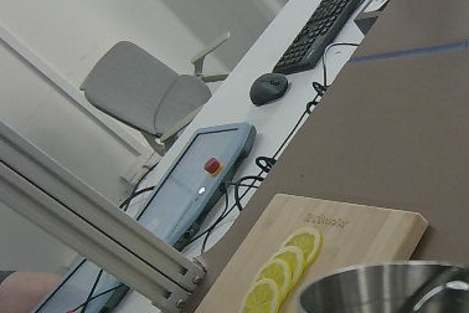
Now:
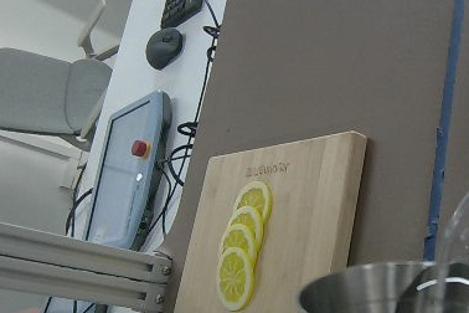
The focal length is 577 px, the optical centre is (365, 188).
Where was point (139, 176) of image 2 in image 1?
[202, 190]
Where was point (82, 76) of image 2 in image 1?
[183, 89]
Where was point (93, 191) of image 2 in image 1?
[155, 189]
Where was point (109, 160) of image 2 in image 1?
[181, 167]
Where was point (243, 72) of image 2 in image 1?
[335, 131]
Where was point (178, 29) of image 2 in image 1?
[287, 77]
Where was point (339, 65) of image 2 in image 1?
[425, 153]
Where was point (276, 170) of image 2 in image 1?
[333, 224]
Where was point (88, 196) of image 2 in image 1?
[148, 192]
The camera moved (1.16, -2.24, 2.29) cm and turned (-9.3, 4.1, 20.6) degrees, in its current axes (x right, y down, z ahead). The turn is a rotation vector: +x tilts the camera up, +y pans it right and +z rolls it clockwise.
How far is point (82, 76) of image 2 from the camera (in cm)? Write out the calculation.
Same point in image 1: (183, 89)
Lens distortion: small
With the camera's turn undone = (183, 89) rotated by (9.3, -4.1, -20.6) degrees = (88, 71)
Shift in x = 88 - 82 = 6 px, too small to triangulate
Depth by eye ≈ 207.0 cm
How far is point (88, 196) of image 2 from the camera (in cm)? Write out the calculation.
Same point in image 1: (148, 192)
Lens distortion: small
With the camera's turn undone = (148, 192) rotated by (9.3, -4.1, -20.6) degrees = (99, 185)
Shift in x = 99 - 88 = 11 px
Pixels from centre = 99 - 365 = -266 px
Depth = (focal length · move right - pixels from centre · move ahead) / shift = (577 · 1.16 - (-266) · 2.29) / 11 = (669.32 - (-609.14)) / 11 = 1278.46 / 11 = 116.2 cm
